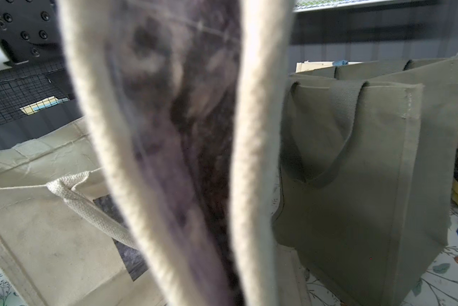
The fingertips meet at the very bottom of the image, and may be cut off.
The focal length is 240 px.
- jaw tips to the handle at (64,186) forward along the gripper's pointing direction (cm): 12.9
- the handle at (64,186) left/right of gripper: left
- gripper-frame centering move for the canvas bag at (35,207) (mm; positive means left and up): [+216, -58]
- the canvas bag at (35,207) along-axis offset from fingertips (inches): 5.3
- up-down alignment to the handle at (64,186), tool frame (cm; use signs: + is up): -3.1
